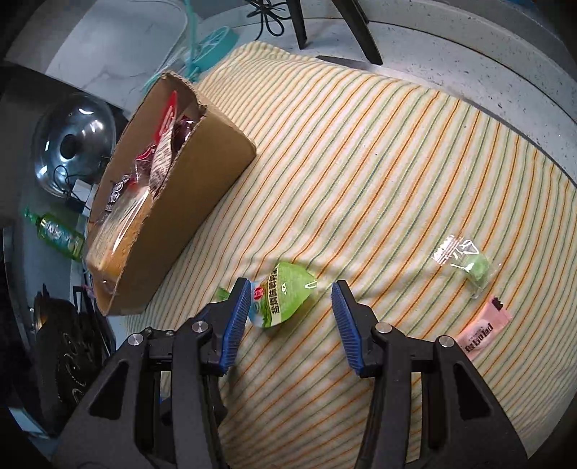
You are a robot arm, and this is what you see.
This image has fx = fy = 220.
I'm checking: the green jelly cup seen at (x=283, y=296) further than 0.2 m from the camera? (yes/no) no
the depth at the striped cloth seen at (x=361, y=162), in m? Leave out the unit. 0.133
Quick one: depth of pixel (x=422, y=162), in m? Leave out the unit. 0.115
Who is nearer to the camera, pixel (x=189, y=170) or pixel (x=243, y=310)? pixel (x=243, y=310)
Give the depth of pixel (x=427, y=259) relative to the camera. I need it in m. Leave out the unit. 0.106
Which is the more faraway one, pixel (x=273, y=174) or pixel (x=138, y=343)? pixel (x=273, y=174)
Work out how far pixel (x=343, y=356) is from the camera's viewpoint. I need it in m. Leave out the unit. 0.119
